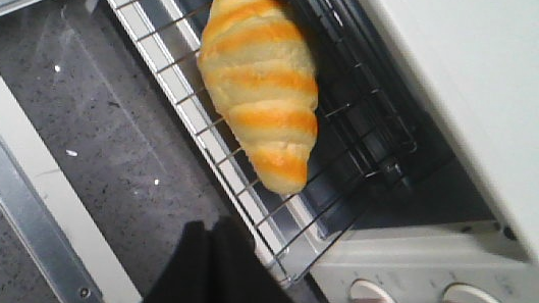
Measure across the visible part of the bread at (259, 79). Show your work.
Real size ≈ 6.6 cm
Endpoints: (216, 107), (309, 49)
Apparent size = √((309 - 216)² + (107 - 49)²) = 110 px
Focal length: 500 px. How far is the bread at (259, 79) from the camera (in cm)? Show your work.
Depth = focal length · real size / apparent size = 500 · 6.6 / 110 = 30.0 cm
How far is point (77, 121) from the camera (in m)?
0.345
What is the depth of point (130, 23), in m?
0.312
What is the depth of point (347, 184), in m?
0.391
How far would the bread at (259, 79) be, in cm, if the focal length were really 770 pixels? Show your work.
Depth = focal length · real size / apparent size = 770 · 6.6 / 110 = 46.2 cm
